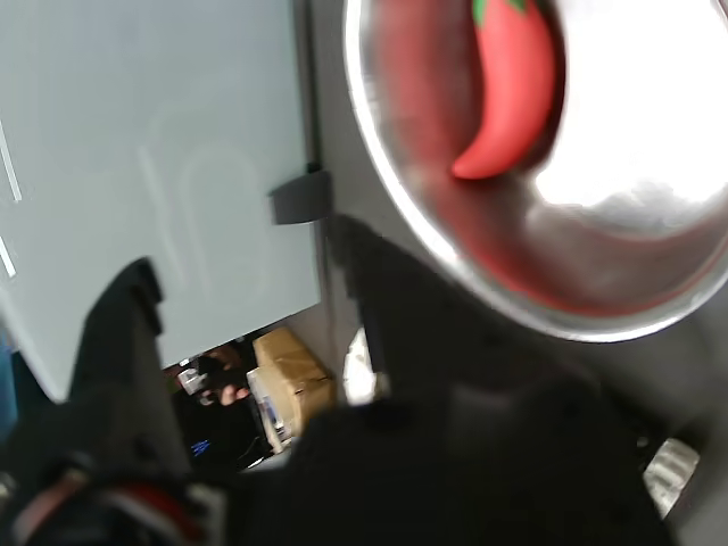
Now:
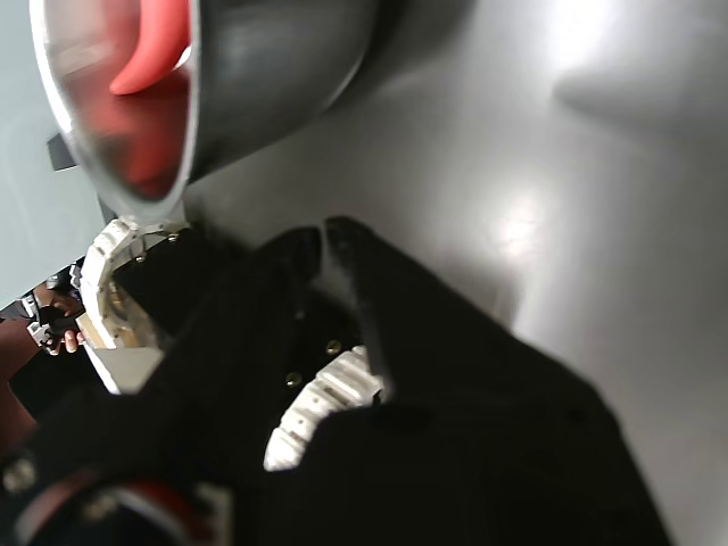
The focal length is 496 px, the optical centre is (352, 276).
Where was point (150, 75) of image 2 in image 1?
[502, 163]
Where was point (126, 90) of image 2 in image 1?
[470, 174]
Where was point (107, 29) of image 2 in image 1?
[436, 100]
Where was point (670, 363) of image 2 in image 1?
out of view
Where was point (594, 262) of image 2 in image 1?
out of view
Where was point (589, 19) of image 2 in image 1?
out of view
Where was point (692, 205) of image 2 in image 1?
out of view
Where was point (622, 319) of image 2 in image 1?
out of view
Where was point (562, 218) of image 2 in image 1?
out of view
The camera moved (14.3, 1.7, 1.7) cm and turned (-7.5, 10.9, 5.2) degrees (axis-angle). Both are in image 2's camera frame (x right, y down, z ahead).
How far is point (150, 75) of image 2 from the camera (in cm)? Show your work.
Match in image 1: (502, 163)
Lens distortion: too large to triangulate
Depth ≈ 24.5 cm
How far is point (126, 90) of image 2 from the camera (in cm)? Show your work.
Match in image 1: (470, 174)
Lens distortion: too large to triangulate
Depth ≈ 25.1 cm
